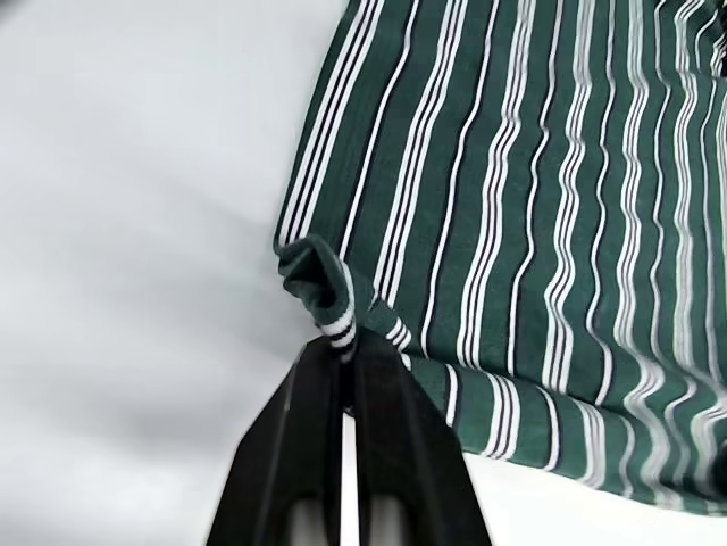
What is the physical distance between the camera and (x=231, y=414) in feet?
0.422

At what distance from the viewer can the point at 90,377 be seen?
0.118 metres

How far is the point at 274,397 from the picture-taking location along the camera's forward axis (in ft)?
0.227

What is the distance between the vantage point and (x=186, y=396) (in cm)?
12.5

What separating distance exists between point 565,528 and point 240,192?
216mm

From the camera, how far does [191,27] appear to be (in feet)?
0.476

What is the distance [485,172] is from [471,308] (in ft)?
0.239

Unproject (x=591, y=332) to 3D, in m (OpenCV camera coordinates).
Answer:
(0.115, 0.016, 0.171)

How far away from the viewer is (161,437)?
0.121 metres

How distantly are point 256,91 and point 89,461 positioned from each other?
0.513 feet

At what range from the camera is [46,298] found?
0.382 ft

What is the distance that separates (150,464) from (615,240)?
24.2 centimetres

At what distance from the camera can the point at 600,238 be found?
18.8 cm

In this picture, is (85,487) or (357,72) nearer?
(85,487)

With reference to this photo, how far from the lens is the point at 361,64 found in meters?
0.170

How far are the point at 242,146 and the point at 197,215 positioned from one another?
3.7 cm

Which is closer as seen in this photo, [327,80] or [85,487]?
[85,487]

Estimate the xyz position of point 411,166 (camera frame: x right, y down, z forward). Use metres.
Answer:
(0.025, -0.064, 0.165)

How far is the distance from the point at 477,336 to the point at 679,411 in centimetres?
11.8

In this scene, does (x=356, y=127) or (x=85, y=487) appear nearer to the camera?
(x=85, y=487)

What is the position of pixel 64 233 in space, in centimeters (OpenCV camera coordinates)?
(-10.4, -2.3, 12.1)
